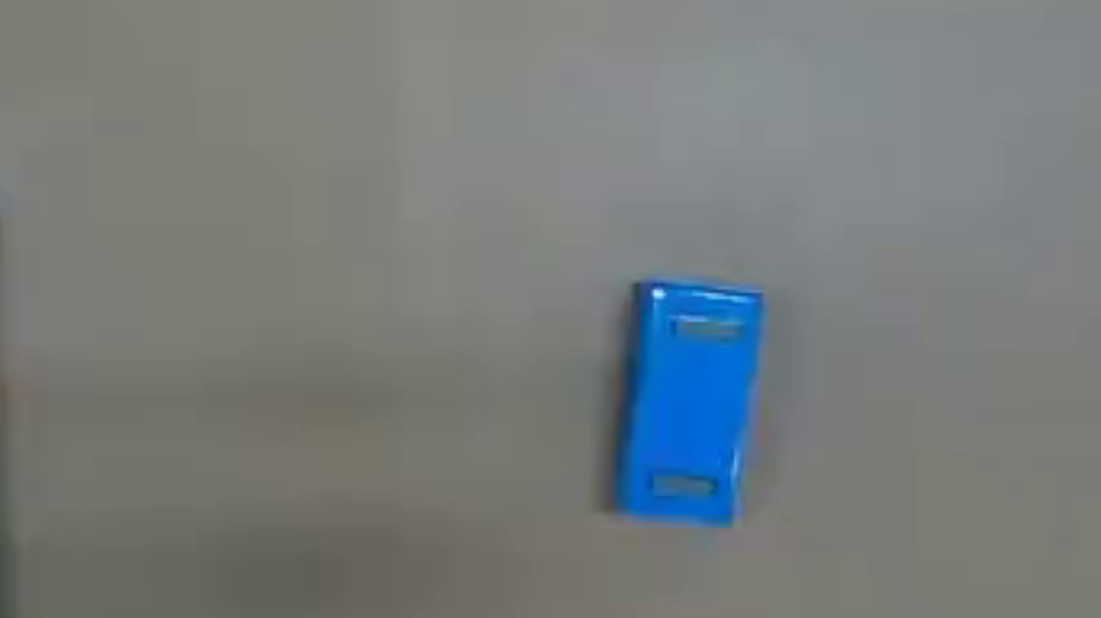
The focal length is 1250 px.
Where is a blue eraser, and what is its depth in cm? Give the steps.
Location: (693, 329)
Edges: (679, 518), (702, 285)
Size in the image = √((702 − 679)² + (518 − 285)²) = 234 px
Physical size ≈ 10.8 cm
Distance = focal length × physical size / size in the image = 1250 × 10.8 / 234 = 57.7 cm
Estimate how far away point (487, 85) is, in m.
0.586
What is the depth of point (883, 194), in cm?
58.9
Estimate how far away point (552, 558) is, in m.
0.609
